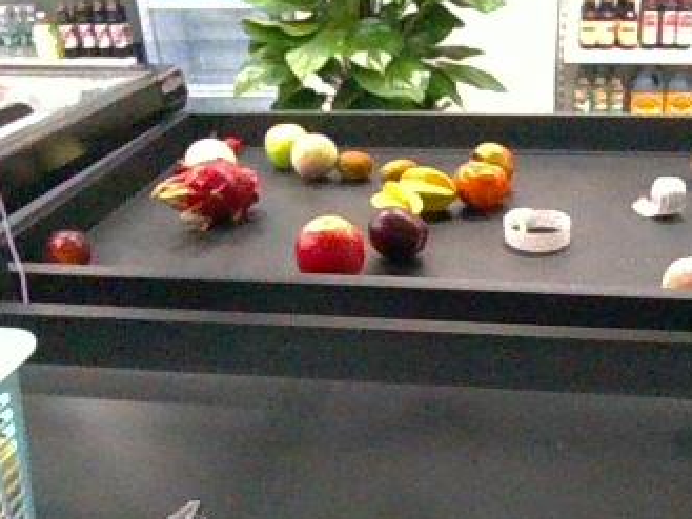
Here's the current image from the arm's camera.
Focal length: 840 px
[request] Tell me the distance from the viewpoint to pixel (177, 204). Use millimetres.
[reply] about 1299 millimetres
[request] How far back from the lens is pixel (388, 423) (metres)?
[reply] about 0.847 metres
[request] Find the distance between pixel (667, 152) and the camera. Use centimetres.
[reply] about 150.3 centimetres
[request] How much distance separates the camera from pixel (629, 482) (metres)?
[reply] about 0.730 metres
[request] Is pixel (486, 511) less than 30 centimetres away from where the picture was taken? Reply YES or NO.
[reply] NO
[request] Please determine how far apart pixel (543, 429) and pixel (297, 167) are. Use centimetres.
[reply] about 81.0 centimetres
